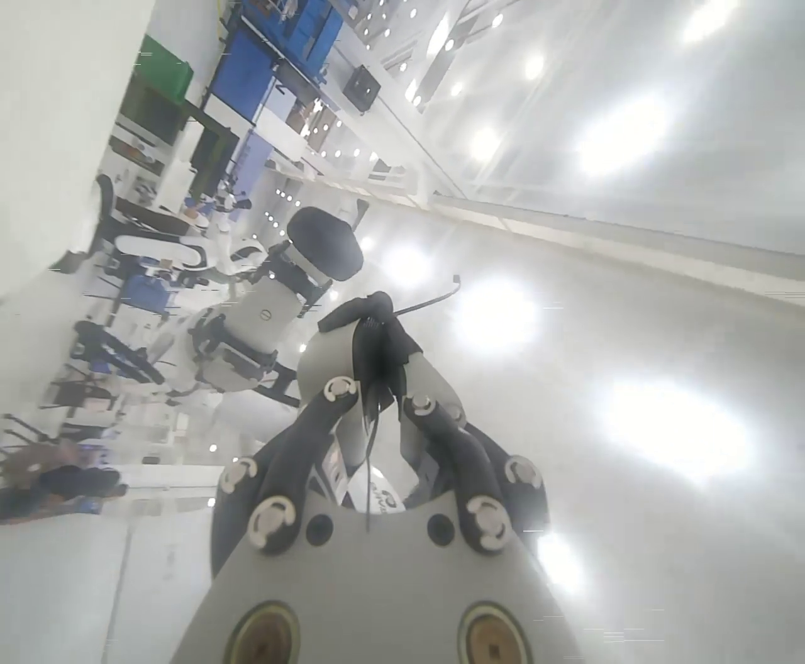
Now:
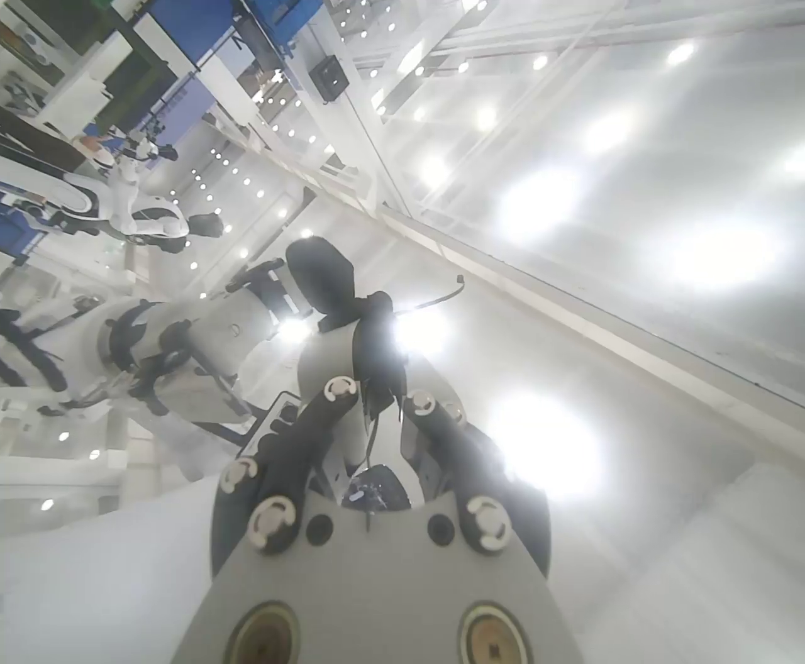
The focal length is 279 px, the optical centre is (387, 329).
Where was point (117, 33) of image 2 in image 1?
[191, 118]
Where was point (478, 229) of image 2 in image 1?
[546, 191]
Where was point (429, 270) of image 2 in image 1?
[495, 248]
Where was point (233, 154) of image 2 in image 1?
[293, 189]
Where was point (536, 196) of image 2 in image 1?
[614, 131]
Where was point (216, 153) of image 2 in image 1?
[281, 192]
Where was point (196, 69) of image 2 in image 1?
[253, 125]
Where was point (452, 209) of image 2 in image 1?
[511, 177]
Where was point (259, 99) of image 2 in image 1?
[306, 133]
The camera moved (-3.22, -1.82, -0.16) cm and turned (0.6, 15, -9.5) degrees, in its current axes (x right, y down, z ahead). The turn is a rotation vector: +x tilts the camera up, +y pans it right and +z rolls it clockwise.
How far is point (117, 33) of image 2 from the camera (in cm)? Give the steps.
In image 1: (191, 118)
Lens distortion: small
Corrected for the turn = (191, 118) rotated by (-0.6, -15, 9.5) degrees = (110, 28)
Parallax in x = 110 - 117 = -7 px, too small to triangulate
Estimated depth ~ 146.0 cm
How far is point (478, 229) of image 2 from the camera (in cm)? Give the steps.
In image 1: (546, 191)
Lens distortion: small
Corrected for the turn = (546, 191) rotated by (-0.6, -15, 9.5) degrees = (477, 229)
Parallax in x = 477 - 478 = -1 px, too small to triangulate
Estimated depth ~ 411.7 cm
